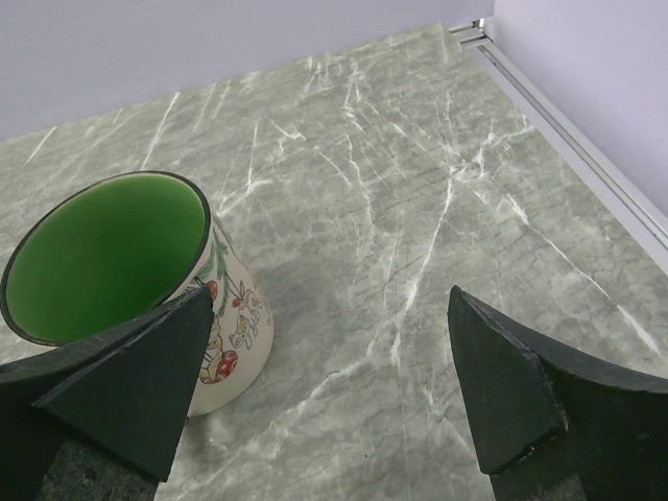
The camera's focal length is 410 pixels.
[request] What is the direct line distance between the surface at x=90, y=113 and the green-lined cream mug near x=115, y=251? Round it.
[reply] around 34 centimeters
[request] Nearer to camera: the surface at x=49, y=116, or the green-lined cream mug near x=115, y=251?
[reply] the green-lined cream mug near x=115, y=251
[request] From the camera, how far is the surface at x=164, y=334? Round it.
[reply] around 11 centimeters
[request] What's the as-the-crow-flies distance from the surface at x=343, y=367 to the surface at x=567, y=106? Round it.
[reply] around 34 centimeters
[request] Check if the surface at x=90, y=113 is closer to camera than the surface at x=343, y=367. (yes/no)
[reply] no
